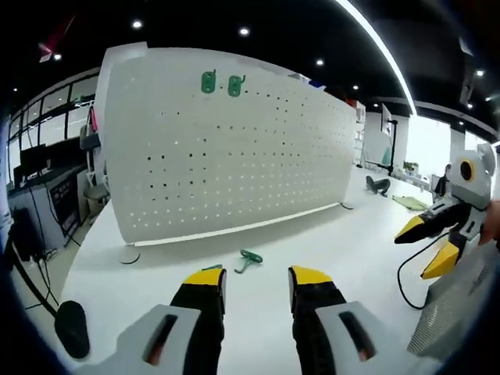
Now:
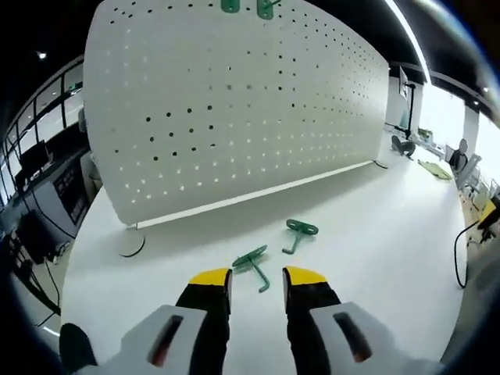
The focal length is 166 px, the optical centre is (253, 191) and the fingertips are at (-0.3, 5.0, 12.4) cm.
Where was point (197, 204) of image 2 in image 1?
[183, 234]
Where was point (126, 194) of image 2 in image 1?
[130, 219]
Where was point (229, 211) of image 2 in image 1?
[208, 241]
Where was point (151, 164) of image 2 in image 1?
[150, 201]
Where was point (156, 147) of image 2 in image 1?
[155, 190]
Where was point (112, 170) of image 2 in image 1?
[121, 199]
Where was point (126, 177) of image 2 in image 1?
[131, 207]
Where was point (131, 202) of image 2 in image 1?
[133, 226]
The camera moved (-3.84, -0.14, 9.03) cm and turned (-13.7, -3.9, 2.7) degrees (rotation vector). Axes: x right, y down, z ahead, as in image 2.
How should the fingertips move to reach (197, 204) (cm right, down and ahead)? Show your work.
Same point in image 1: (183, 234)
Lens distortion: small
Corrected for the turn = (183, 234) rotated by (13.7, 3.9, -2.7) degrees = (199, 196)
Disparity in y = 196 - 204 = -8 px, too small to triangulate
Estimated depth: about 24.2 cm
Right of the camera: about -8.6 cm
Down from the camera: about 1.9 cm
From the fingertips = (right, down, depth) - fingertips = (-8.6, 1.9, 24.2) - (-0.3, 5.0, 12.4) = (-8.3, -3.1, 11.8) cm
Would closing now pinch that exact spot? no
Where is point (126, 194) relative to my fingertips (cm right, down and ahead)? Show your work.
Same point in image 1: (130, 219)
Lens distortion: too large to triangulate
Estimated depth: about 17.9 cm
Right of the camera: about -17.7 cm
Down from the camera: about 0.3 cm
From the fingertips = (right, down, depth) - fingertips = (-17.7, 0.3, 17.9) - (-0.3, 5.0, 12.4) = (-17.4, -4.7, 5.5) cm
Would closing now pinch that exact spot? no
